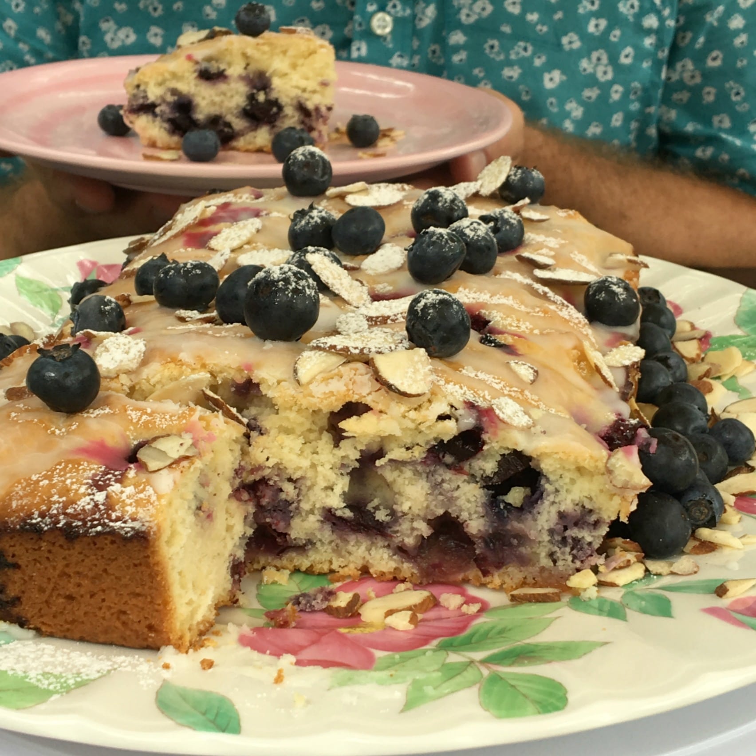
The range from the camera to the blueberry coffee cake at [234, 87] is 46 cm.
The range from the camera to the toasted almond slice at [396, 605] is 26 cm.
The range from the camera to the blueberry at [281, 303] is 27 cm.
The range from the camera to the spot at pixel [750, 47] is 48 cm.
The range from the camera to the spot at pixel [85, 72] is 49 cm.
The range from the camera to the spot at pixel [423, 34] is 53 cm.
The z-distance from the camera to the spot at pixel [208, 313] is 30 cm.
